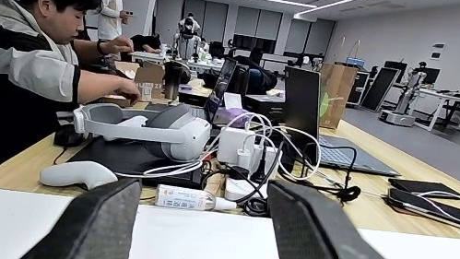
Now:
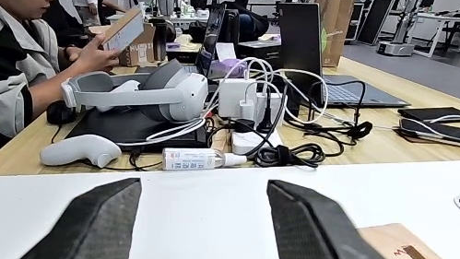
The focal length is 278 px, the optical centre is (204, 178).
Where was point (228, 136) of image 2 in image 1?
[222, 181]
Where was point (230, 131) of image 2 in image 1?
[225, 176]
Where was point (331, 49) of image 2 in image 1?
[332, 112]
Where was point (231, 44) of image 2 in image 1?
[239, 95]
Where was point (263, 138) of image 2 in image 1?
[254, 188]
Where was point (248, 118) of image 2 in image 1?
[243, 166]
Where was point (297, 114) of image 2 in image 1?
[291, 169]
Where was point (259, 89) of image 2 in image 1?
[257, 142]
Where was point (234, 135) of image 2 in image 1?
[228, 180]
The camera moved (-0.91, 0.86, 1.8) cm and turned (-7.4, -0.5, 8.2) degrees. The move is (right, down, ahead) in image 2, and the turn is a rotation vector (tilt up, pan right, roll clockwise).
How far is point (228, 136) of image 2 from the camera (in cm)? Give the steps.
Same point in image 1: (222, 181)
Lens distortion: small
Corrected for the turn = (222, 181) rotated by (7.4, 0.5, -8.2) degrees = (222, 142)
Shift in x = 222 - 228 = -6 px, too small to triangulate
Estimated depth ≈ 57.6 cm
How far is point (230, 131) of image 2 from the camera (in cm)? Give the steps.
Same point in image 1: (225, 176)
Lens distortion: small
Corrected for the turn = (225, 176) rotated by (7.4, 0.5, -8.2) degrees = (225, 137)
Shift in y = 137 - 131 = 6 px, too small to triangulate
Estimated depth ≈ 58.3 cm
